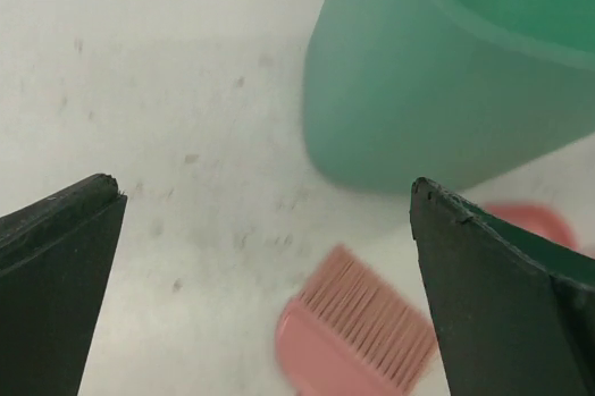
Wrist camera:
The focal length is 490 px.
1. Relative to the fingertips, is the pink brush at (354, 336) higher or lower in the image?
lower
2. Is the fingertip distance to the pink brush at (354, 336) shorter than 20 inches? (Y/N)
Y
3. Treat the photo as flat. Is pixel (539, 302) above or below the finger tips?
below
